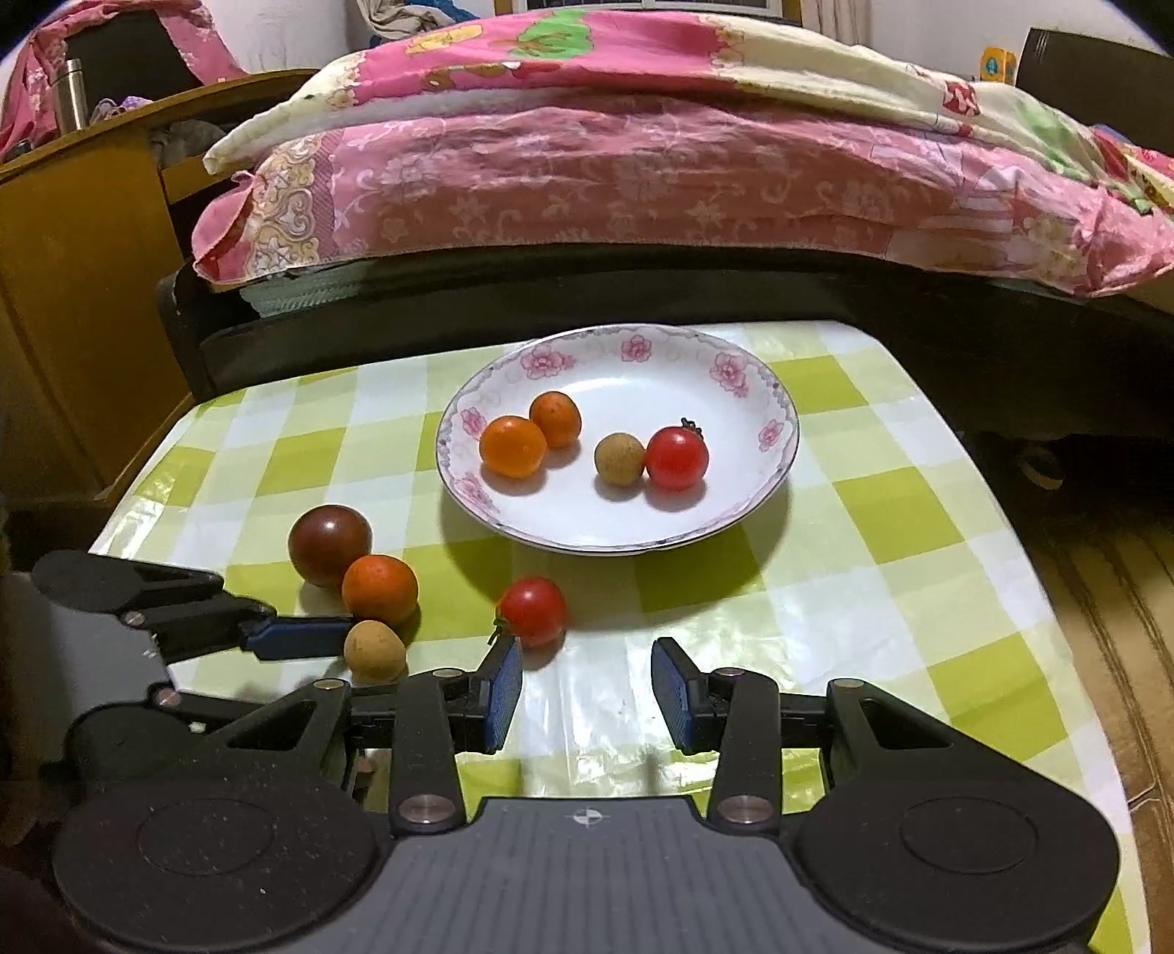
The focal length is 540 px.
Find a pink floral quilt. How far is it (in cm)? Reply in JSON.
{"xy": [660, 169], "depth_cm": 30.2}
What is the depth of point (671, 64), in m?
0.308
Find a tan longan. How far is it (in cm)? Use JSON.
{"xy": [375, 649], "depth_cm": 19.6}
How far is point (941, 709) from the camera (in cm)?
17.1
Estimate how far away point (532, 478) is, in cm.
27.6
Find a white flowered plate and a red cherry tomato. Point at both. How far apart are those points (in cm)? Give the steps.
White flowered plate: at (778, 470), depth ≈ 22.7 cm
Red cherry tomato: at (533, 610), depth ≈ 20.6 cm
Gap in the image plane ≈ 11.8 cm
Depth gap = 22.7 - 20.6 = 2.1 cm
Distance = sqrt(gap in the image plane^2 + depth gap^2) = sqrt(11.8^2 + 2.1^2) = 12.0 cm
